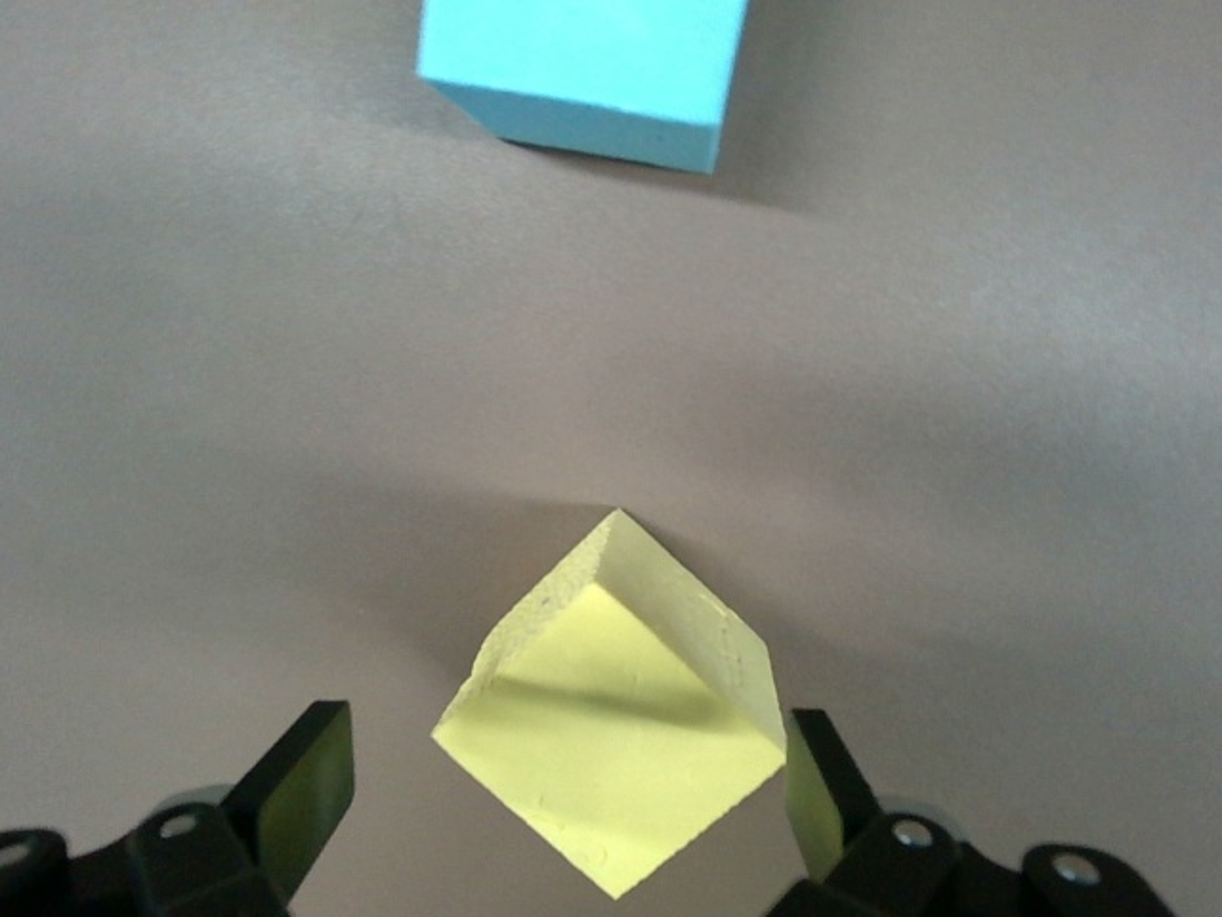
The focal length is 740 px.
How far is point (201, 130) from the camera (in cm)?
20.4
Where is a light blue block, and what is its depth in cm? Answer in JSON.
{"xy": [604, 77], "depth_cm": 13.8}
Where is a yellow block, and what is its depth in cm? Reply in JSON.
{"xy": [617, 715], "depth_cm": 17.2}
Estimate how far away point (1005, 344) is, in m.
0.20
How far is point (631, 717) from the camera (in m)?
0.17
